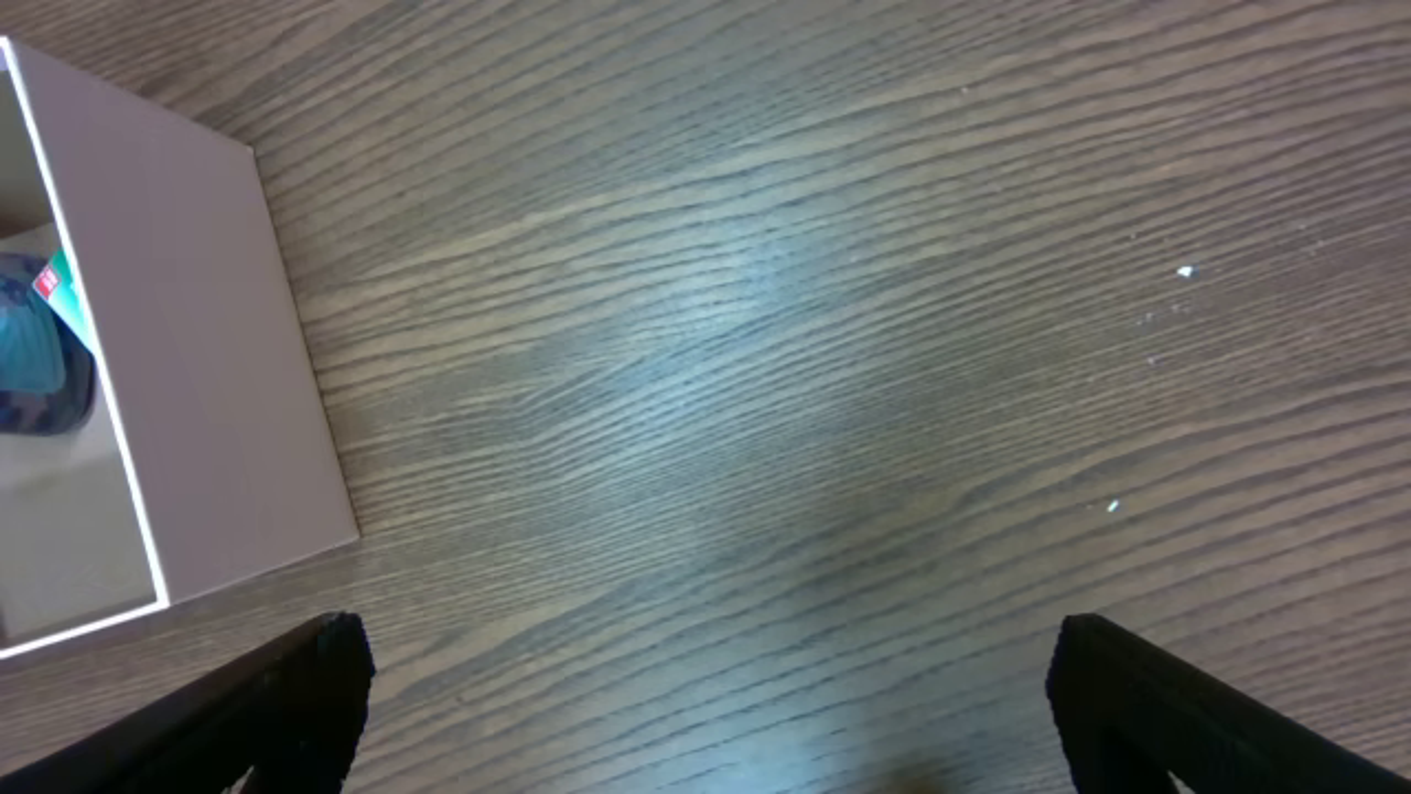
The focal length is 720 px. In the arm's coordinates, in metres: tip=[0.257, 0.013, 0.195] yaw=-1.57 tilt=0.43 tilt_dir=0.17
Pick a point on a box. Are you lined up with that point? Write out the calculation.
Box: at (173, 499)
Spot straight below the gripper: (739, 473)
Error right in the picture ≈ -0.178 m
Error up in the picture ≈ -0.002 m
Picture right, in the arm's axes = (cos(yaw), sin(yaw)) = (cos(-1.57), sin(-1.57)) = (0.001, -1.000)
Picture up, in the arm's axes = (-sin(yaw), cos(yaw)) = (1.000, 0.001)
Move = error right × picture right + error up × picture up = -0.178 × (0.001, -1.000) + (-0.002) × (1.000, 0.001) = (-0.002, 0.178) m
Goal = tip + move = (0.257, 0.013) + (-0.002, 0.178) = (0.255, 0.191) m
Length of the move = √((-0.002)² + 0.178²) = 0.178 m
Lined up (within 0.02 m)? 0.178 ≥ 0.02, so no
